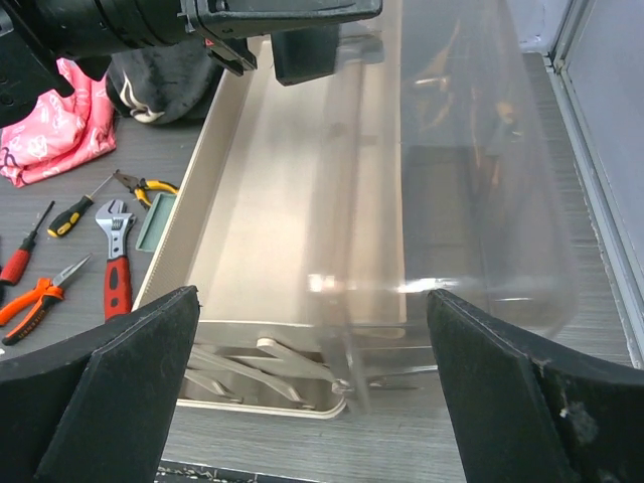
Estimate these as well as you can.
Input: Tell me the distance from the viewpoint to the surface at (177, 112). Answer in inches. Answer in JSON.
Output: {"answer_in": 26.6}
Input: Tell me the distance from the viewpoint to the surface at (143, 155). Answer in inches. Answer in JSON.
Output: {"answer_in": 28.3}
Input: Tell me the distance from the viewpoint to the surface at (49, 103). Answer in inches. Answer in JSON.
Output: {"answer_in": 28.7}
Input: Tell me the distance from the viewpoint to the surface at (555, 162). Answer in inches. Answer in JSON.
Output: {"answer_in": 22.2}
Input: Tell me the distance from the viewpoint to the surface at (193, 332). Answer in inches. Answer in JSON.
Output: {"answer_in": 5.7}
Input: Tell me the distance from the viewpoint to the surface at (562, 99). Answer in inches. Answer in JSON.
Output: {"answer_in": 24.9}
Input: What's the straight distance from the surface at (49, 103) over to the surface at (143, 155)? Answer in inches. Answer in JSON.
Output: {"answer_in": 8.2}
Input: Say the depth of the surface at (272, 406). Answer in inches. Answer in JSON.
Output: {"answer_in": 14.0}
